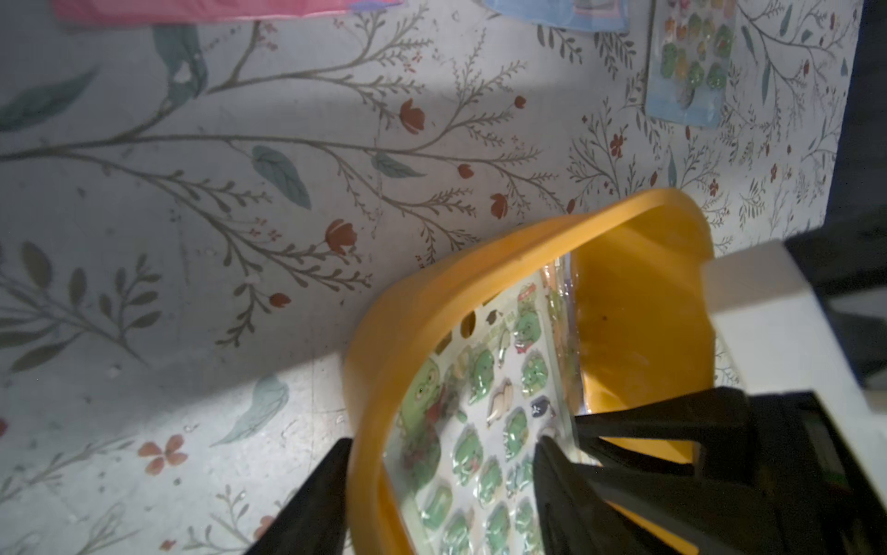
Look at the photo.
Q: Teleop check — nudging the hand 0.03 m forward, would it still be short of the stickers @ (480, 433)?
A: Nope
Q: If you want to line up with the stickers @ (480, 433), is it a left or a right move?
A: right
